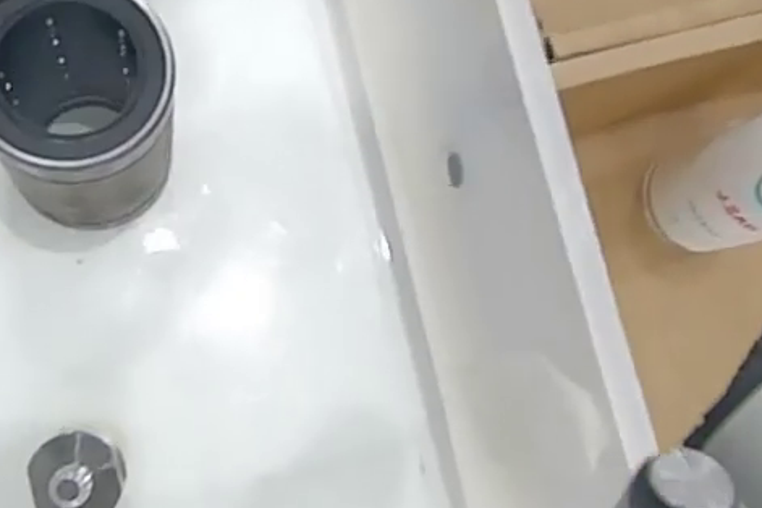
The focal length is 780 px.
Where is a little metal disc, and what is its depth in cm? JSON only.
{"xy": [70, 479], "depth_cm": 19.3}
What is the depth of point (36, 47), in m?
0.205
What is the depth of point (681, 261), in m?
0.276
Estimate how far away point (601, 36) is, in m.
0.215
